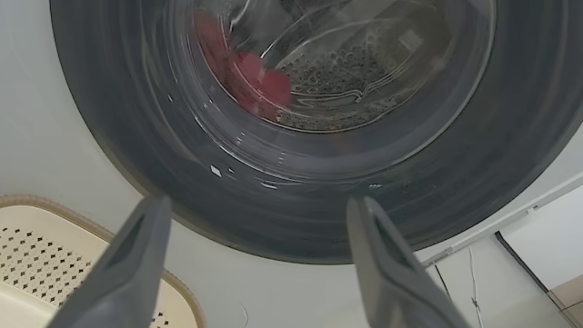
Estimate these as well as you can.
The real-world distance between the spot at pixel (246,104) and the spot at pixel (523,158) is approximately twenty-eight centimetres.
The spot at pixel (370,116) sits forty-nine centimetres from the camera.
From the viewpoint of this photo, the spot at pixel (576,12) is thirty-five centimetres away.
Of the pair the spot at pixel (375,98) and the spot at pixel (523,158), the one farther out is the spot at pixel (375,98).
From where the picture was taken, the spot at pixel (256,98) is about forty-nine centimetres away.
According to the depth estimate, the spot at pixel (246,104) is forty-nine centimetres from the camera.
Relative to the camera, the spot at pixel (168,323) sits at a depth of forty-eight centimetres.
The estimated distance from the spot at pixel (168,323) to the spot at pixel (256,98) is twenty-seven centimetres.
